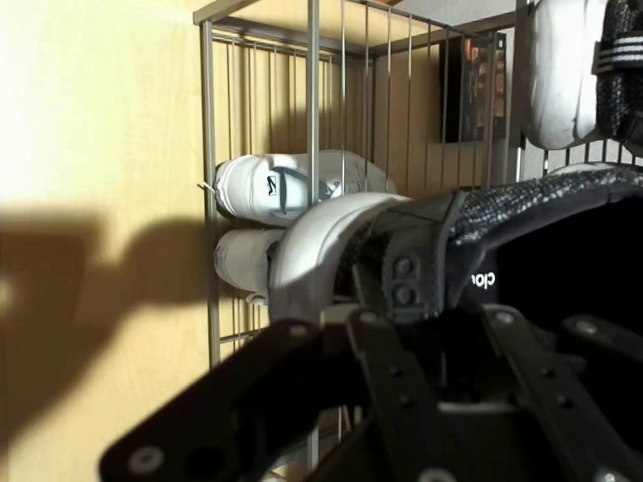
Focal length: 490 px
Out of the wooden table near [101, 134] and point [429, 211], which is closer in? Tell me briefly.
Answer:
It looks like point [429, 211] is nearer.
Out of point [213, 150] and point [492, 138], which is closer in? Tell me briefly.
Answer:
It looks like point [213, 150] is nearer.
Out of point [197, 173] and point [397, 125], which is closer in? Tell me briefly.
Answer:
It looks like point [197, 173] is nearer.
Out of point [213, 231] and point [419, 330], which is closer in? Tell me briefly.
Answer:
It looks like point [419, 330] is nearer.
